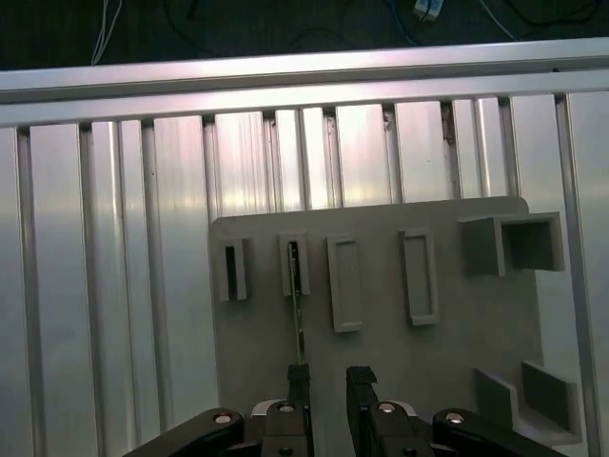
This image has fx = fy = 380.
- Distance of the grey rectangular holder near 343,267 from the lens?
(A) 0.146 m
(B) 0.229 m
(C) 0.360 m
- (B) 0.229 m
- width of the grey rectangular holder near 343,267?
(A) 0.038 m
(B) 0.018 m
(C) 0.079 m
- (B) 0.018 m
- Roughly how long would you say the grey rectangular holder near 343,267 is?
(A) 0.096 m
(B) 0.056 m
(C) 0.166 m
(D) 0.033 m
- (B) 0.056 m
